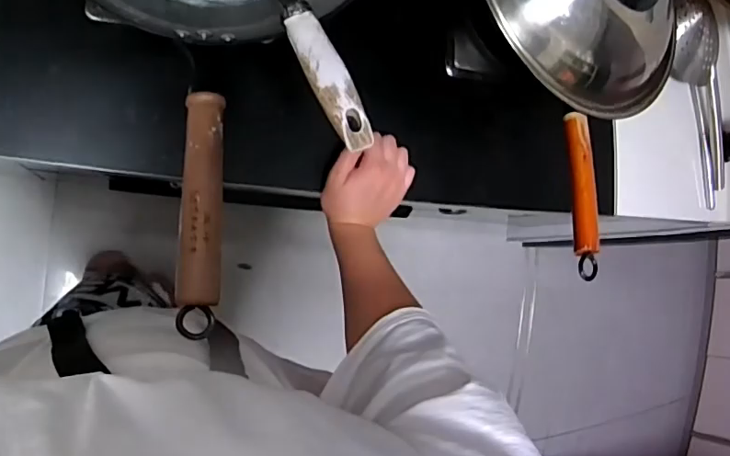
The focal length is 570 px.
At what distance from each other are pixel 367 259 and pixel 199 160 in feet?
0.796

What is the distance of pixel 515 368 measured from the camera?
1708 mm

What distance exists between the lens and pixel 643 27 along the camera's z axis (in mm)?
623

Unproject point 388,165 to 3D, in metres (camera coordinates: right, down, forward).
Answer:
(0.026, -0.068, 0.628)

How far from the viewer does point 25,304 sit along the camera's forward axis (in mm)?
1141

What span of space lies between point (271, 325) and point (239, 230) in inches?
10.09

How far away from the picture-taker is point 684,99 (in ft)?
3.065

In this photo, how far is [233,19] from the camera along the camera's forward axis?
0.446 metres

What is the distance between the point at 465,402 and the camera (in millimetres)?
367

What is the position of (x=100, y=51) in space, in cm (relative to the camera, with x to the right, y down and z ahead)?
(-27.7, -18.6, 53.0)

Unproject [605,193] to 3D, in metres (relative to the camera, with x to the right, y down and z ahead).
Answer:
(0.387, -0.036, 0.842)

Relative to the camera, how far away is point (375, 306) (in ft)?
1.756

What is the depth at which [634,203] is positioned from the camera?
0.863 meters

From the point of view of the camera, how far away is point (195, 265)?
373 mm
